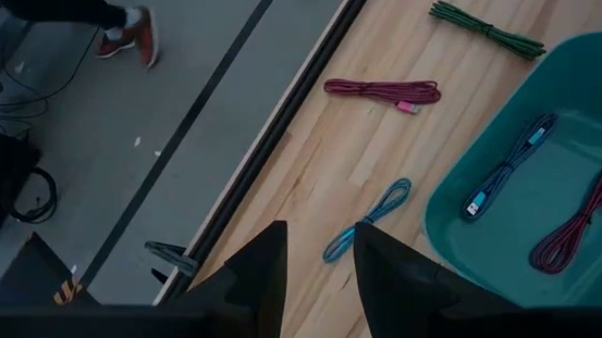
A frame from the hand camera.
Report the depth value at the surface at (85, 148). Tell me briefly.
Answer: That's 201 cm.
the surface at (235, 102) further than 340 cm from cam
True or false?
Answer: false
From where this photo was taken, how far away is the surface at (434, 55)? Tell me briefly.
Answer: Its depth is about 53 cm.
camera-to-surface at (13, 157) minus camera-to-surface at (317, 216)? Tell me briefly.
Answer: The surface at (13, 157) sits 149 cm further back.
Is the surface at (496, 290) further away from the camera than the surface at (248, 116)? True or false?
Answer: false
